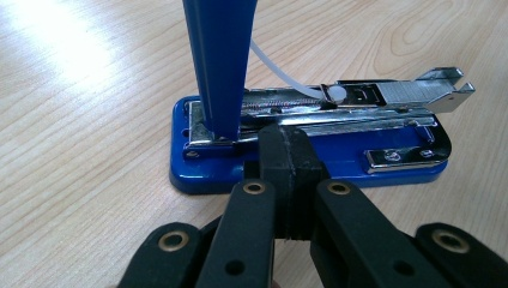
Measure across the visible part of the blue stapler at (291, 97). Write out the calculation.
True span ≈ 12.6 cm
Endpoints: (189, 97), (467, 97)
Span in the image = 467 - 189 = 278 px
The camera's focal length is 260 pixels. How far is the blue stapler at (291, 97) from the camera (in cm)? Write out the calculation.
Depth = focal length * true span / span in the image = 260 * 12.6 / 278 = 11.8 cm
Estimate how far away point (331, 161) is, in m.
0.118
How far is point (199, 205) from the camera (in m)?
0.111
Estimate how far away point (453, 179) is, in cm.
13.2
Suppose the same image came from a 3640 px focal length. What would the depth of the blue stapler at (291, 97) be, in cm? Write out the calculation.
Depth = focal length * true span / span in the image = 3640 * 12.6 / 278 = 165.0 cm
